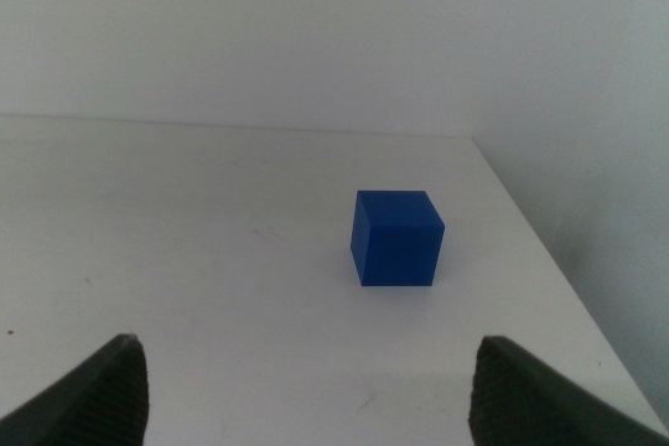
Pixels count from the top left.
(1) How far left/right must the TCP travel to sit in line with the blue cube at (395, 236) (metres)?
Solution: Right 0.068 metres.
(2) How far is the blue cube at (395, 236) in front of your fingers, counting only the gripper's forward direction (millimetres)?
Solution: 253 millimetres.
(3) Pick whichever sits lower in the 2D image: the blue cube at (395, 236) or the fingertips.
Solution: The fingertips.
